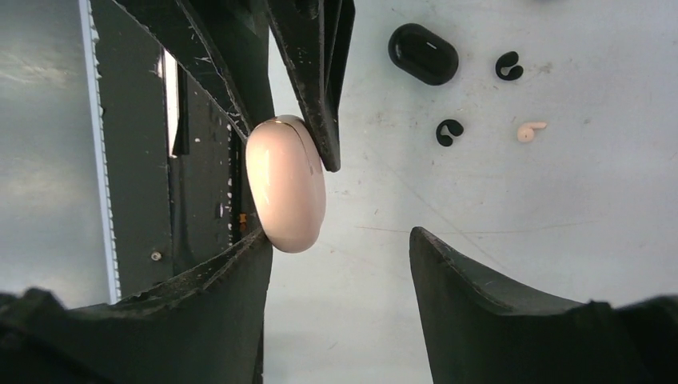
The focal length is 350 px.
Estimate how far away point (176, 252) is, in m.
0.355
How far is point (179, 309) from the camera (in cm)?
6.7
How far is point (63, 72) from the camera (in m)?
0.309
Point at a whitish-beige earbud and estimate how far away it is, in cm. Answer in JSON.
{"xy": [283, 164], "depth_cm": 12.5}
